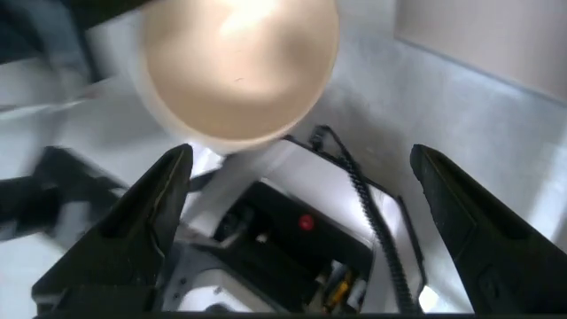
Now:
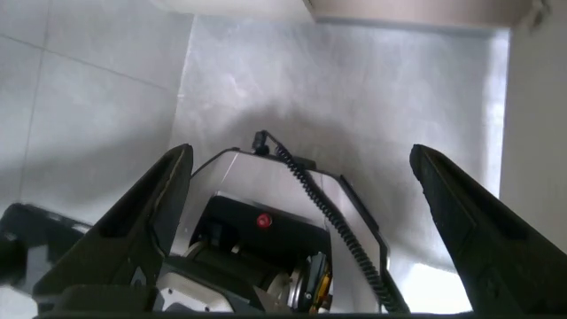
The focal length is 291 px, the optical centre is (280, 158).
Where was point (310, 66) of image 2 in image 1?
[379, 71]
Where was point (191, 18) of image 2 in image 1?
out of view
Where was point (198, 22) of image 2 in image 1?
out of view
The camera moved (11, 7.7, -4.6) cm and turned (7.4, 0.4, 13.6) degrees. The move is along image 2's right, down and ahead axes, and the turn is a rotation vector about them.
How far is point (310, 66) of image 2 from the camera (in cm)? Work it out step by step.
In image 1: (379, 71)
Lens distortion: small
Without the rotation = (379, 71) rotated by (-7.4, -0.4, -13.6) degrees = (355, 91)
Disparity in x = 355 - 310 = 45 px
Pixels from centre = 355 - 280 = 75 px
Depth = (focal length * move right - pixels from centre * move ahead) / disparity = (291 * 11 - 75 * (-4.6)) / 45 = (3201 - (-345)) / 45 = 3546 / 45 = 78.8 cm
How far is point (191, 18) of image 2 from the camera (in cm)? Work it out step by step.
In image 1: out of view, so can't triangulate
Estimated depth ≈ 89.2 cm
